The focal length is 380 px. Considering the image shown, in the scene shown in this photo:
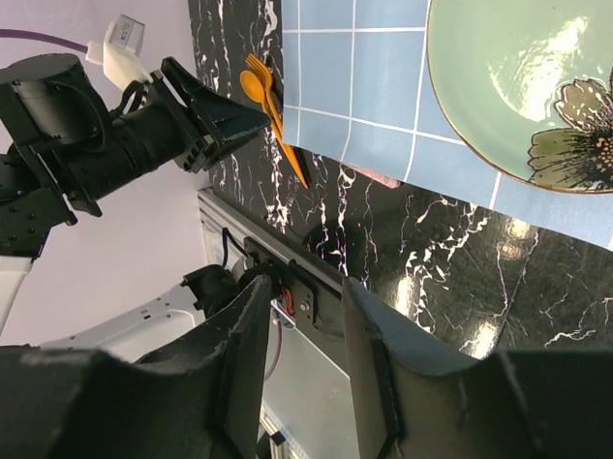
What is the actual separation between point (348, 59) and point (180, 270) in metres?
0.660

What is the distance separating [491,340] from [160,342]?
0.401 metres

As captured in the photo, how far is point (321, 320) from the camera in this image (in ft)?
1.851

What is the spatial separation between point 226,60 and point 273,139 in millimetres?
152

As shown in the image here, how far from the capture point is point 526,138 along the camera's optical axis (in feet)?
0.833

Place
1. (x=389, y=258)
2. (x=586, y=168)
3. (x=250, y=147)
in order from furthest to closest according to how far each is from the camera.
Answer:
1. (x=250, y=147)
2. (x=389, y=258)
3. (x=586, y=168)

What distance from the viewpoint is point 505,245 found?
11.86 inches

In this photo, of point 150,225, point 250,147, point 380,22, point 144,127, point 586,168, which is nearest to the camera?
point 586,168

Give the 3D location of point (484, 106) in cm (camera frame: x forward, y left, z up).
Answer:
(26.7, -12.7, 8.8)

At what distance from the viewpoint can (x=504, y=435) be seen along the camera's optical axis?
0.111 ft

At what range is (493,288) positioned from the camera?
0.323 meters

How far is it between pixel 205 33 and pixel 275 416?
789 millimetres

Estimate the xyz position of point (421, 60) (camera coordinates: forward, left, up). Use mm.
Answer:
(311, -95, 139)

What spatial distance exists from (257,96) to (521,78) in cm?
34.2

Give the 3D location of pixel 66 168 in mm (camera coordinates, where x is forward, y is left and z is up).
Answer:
(323, 205, 52)

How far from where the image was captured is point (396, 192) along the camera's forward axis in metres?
0.377

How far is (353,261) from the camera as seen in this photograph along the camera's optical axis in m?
0.467

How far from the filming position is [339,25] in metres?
0.369

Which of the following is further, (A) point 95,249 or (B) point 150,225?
(B) point 150,225

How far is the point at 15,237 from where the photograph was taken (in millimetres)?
311

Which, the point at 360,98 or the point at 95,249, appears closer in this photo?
the point at 360,98

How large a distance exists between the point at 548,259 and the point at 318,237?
28.6 centimetres

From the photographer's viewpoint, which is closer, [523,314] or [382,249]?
[523,314]
